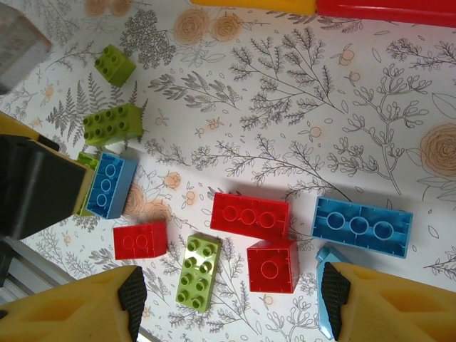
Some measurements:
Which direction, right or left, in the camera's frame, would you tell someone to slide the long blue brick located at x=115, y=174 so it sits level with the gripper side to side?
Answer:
Right.
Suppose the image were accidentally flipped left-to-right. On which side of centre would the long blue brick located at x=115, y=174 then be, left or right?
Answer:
Right.
